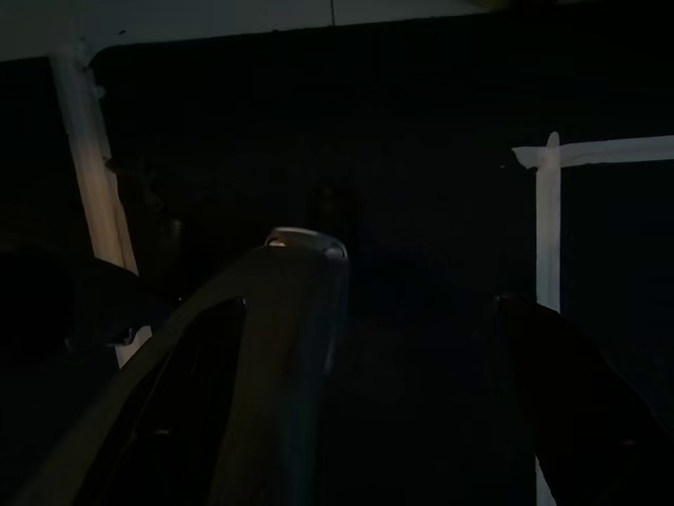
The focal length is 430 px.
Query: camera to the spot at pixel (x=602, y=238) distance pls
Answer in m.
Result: 0.593 m.
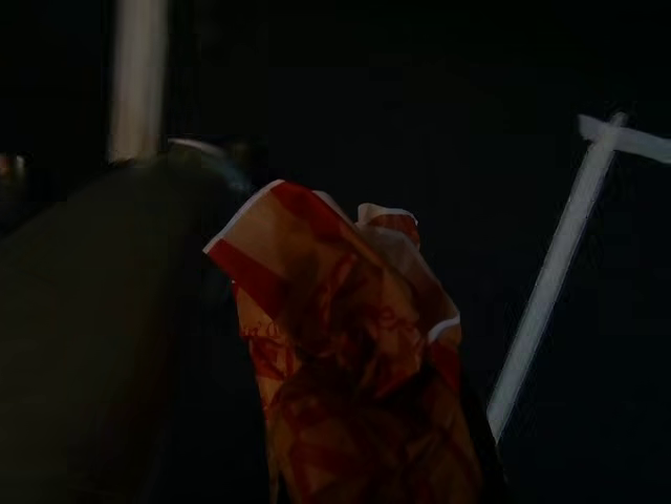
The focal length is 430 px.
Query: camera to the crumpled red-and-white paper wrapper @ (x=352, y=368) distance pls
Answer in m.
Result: 0.074 m.
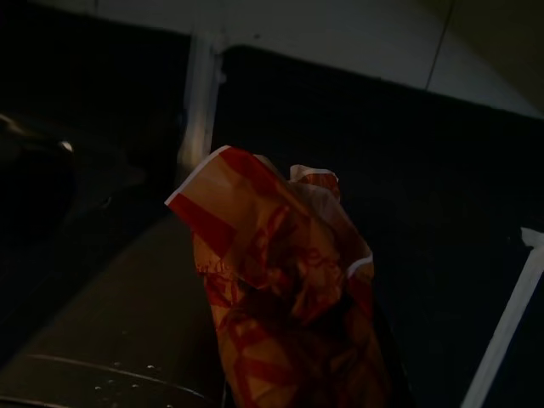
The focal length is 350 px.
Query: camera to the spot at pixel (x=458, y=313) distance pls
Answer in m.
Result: 0.587 m.
